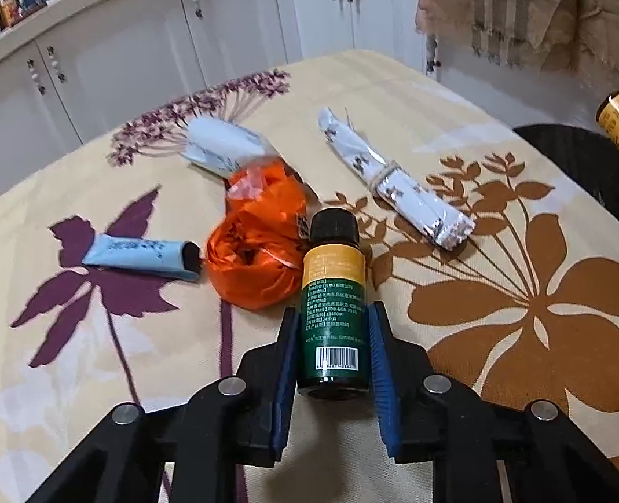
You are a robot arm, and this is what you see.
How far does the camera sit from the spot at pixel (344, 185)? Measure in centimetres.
18.8 centimetres
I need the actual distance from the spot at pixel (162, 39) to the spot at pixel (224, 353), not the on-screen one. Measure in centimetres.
103.6 centimetres
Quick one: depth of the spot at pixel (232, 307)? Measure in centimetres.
15.1 centimetres
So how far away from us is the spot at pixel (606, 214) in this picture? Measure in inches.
5.7 inches
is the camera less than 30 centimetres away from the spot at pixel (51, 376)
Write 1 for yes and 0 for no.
1
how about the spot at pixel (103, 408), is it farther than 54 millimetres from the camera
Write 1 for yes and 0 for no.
1
